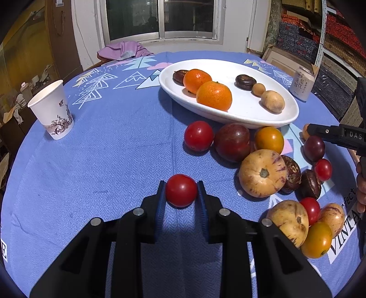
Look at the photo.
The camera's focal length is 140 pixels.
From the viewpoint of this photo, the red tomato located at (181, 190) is 11 centimetres away.
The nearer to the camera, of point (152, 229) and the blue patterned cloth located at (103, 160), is point (152, 229).
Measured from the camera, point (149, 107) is 21 centimetres away.
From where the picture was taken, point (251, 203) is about 12 centimetres away.
